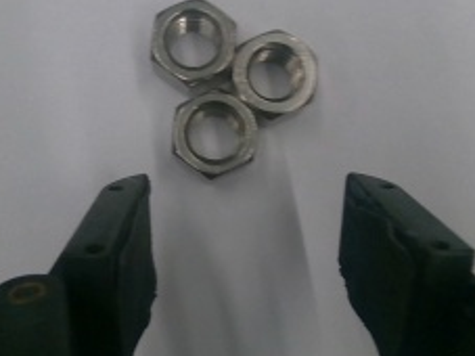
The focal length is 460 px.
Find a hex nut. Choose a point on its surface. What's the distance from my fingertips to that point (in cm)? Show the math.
Where the fingertips would meet: at (244, 206), depth ≈ 11.2 cm
Hex nut: at (279, 49), depth ≈ 12.0 cm
Ahead = object depth - fingertip depth = 12.0 - 11.2 = 0.8 cm
Right of the fingertips ≈ 1.0 cm
Down from the fingertips ≈ -4.1 cm
Straight-line distance = sqrt(ahead^2 + right^2 + down^2) = sqrt(0.8^2 + 1.0^2 + (-4.1)^2) = 4.3 cm
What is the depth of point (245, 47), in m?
0.12
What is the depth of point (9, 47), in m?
0.12
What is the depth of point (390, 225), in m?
0.08
